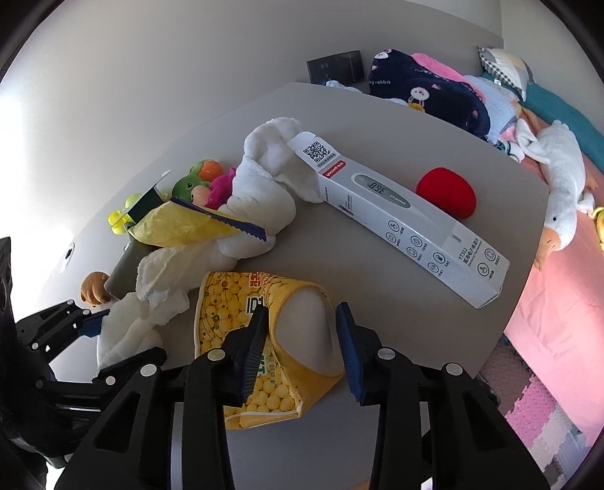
As for the yellow snack bag at (227, 313) and the spot at (226, 359), the farther away is the yellow snack bag at (227, 313).
As for the spot at (329, 126) and the white thermometer box at (408, 222), the farther away is the spot at (329, 126).
As for the spot at (381, 296) and the spot at (299, 238), the farther away is the spot at (299, 238).
As for the spot at (254, 347) and the spot at (169, 431), the farther away is the spot at (254, 347).
In camera coordinates, the spot at (414, 80) has a depth of 14 in.
The segment joining the spot at (169, 431) and the yellow snack bag at (227, 313) has a length of 3 in.
